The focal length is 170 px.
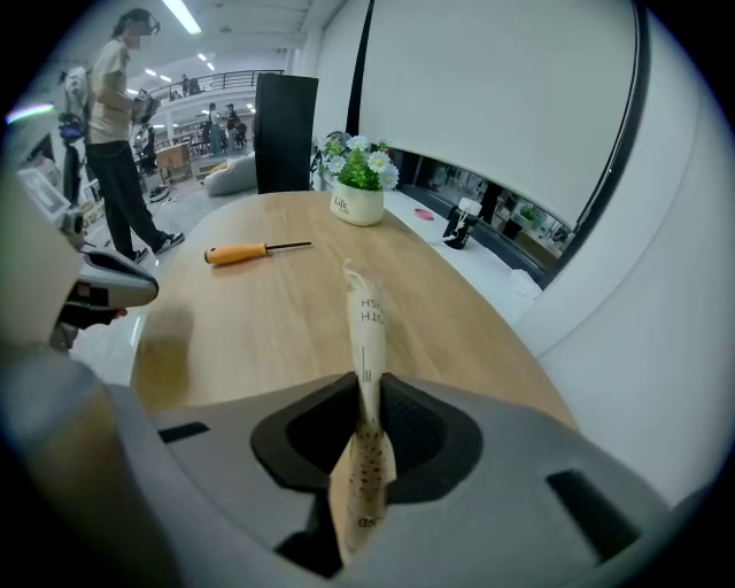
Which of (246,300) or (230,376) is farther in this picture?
(246,300)

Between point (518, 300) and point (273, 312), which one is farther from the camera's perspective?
point (518, 300)

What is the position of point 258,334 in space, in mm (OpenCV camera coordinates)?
(-117, 49, 163)

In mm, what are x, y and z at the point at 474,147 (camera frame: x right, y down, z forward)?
(345, -461, 418)

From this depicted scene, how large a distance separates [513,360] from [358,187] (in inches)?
15.62

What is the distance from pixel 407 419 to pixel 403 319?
0.14 m

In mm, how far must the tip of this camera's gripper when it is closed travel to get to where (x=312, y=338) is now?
85

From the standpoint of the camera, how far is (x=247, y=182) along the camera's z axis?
164.7 cm

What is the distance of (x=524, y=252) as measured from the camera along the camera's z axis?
0.55m

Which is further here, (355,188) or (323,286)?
(355,188)

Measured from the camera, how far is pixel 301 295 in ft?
0.69

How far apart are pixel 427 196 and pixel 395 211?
0.997 feet

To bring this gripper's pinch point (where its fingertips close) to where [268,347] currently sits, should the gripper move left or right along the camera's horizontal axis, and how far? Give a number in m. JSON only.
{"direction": "left", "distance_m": 0.095}

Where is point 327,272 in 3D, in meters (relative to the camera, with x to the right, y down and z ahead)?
(-0.060, -0.023, 0.248)

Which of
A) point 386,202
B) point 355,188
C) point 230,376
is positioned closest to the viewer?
point 230,376

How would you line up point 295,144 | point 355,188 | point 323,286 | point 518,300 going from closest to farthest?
1. point 323,286
2. point 355,188
3. point 518,300
4. point 295,144

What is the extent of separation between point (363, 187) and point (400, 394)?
0.35m

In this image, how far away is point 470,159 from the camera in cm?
45.0

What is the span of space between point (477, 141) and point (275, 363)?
2.451 feet

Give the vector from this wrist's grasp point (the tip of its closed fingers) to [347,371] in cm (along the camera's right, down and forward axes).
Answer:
(-1.4, 2.6, 4.9)

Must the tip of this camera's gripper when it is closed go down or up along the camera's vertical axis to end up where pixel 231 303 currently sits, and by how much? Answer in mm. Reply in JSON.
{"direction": "up", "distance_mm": 34}

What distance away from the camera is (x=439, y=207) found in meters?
0.78

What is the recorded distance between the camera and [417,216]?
681 millimetres

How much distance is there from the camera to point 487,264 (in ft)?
1.65

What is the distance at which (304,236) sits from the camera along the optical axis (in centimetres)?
30.7

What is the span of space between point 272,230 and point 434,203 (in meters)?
0.79

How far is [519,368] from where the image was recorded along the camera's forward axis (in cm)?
18.2
